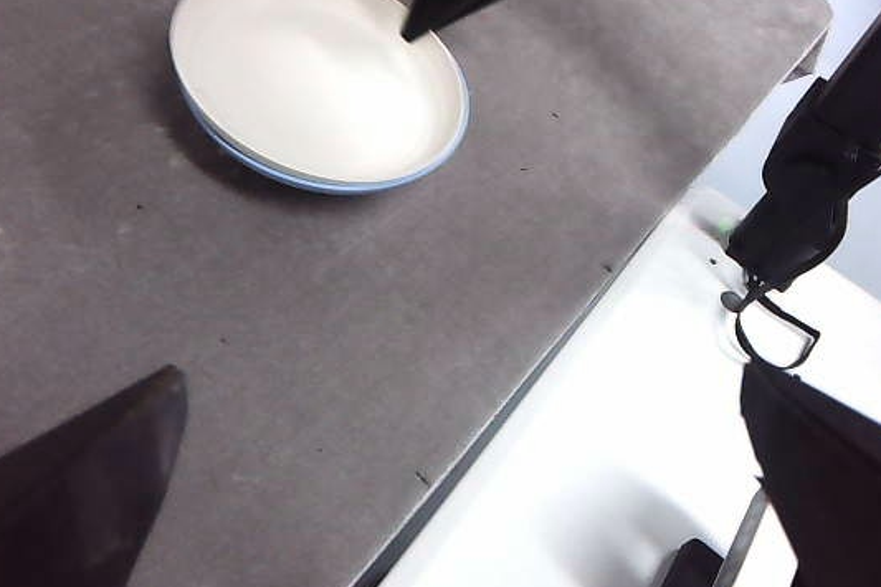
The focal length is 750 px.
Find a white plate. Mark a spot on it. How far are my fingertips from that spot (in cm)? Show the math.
Where the fingertips would meet: pixel (472, 382), depth ≈ 12.3 cm
White plate: pixel (301, 76), depth ≈ 56.0 cm
Ahead = object depth - fingertip depth = 56.0 - 12.3 = 43.7 cm
Right of the fingertips ≈ -12.4 cm
Down from the fingertips ≈ -12.4 cm
Distance = √(ahead² + right² + down²) = √(43.7² + (-12.4)² + (-12.4)²) = 47.1 cm
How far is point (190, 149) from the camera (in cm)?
51.9
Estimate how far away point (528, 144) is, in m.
0.63
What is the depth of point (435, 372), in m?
0.47
